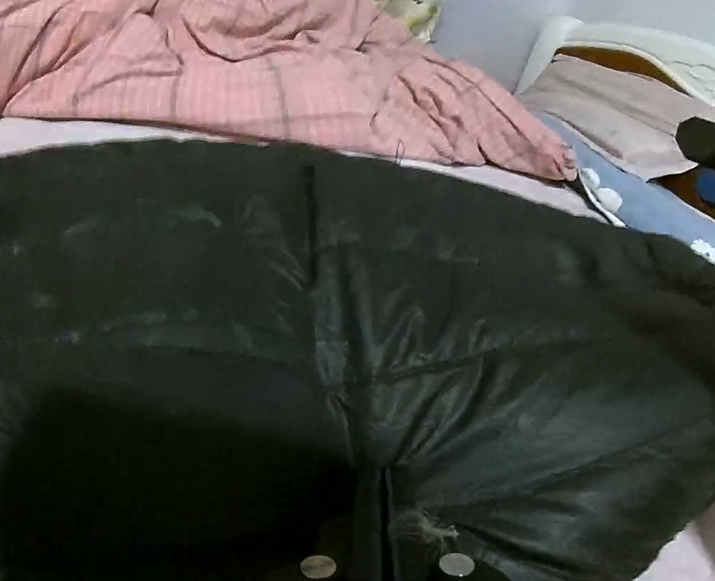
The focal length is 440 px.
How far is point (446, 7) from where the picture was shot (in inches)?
44.81

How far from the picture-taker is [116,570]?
2.71 inches

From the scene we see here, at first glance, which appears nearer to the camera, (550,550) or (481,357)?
(550,550)

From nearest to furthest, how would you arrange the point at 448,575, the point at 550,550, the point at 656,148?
the point at 448,575
the point at 550,550
the point at 656,148

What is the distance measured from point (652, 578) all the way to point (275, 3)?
2.527 feet

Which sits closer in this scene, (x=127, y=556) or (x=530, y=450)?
(x=127, y=556)

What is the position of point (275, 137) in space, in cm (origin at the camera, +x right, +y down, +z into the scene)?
(-8.3, -15.9, 42.4)

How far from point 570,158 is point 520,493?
2.162 feet

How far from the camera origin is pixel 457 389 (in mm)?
117

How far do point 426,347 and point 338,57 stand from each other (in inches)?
21.43

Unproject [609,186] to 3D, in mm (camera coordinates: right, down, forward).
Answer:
(427, -197, 652)

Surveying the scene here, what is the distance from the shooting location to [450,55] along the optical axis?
4.113ft

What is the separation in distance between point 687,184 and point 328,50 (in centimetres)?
86.7

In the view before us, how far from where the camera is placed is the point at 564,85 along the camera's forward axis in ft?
3.387

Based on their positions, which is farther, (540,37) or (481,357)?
(540,37)

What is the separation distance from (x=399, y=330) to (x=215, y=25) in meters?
0.597

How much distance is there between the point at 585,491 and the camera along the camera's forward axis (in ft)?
0.339

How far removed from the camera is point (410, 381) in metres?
0.117

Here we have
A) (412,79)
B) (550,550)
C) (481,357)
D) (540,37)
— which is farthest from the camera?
(540,37)

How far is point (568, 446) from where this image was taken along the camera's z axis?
110mm

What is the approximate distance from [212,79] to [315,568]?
1.553 feet

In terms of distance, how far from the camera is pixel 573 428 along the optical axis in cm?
11.2

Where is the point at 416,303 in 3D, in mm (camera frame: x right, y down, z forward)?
(18, 4, 134)
